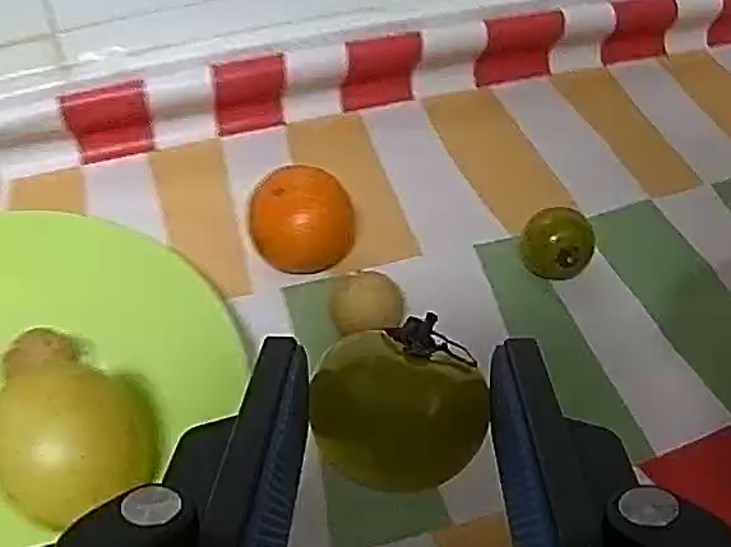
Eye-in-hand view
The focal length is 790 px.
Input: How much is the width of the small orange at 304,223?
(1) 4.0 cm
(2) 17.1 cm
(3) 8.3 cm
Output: 1
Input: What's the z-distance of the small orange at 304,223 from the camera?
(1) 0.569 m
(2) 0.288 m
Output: 2
